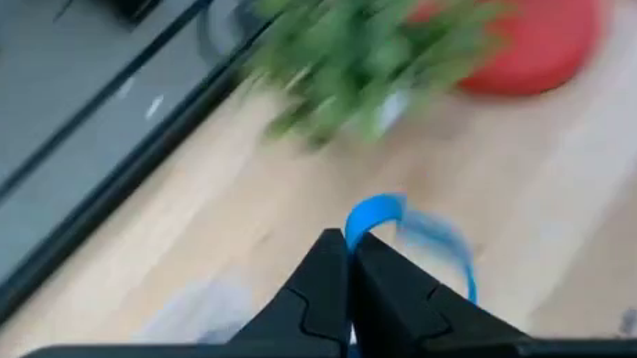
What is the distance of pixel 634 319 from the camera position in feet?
0.918

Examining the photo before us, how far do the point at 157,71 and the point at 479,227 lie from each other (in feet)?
5.008

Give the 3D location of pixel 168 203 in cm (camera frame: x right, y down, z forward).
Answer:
(-12.9, 2.1, 37.9)

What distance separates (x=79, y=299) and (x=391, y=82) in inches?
11.67

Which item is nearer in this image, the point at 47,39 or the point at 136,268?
the point at 136,268

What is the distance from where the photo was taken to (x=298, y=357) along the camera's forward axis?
3.5cm

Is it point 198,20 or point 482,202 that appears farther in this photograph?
point 198,20

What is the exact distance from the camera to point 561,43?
1.131ft

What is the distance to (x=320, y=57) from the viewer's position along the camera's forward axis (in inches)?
9.68

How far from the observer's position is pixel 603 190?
1.039 feet

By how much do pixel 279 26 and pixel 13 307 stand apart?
0.313 metres

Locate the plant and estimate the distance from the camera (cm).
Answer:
(373, 28), 24.7 cm

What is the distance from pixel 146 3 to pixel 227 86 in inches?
59.67

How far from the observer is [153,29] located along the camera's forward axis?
171.1 cm

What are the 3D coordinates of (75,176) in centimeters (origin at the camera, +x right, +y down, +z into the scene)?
(-81.8, -0.9, 146.9)

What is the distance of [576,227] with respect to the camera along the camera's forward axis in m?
0.309

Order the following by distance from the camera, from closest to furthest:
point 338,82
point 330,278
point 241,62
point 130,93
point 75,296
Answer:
point 330,278, point 338,82, point 75,296, point 241,62, point 130,93

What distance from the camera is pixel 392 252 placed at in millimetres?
91
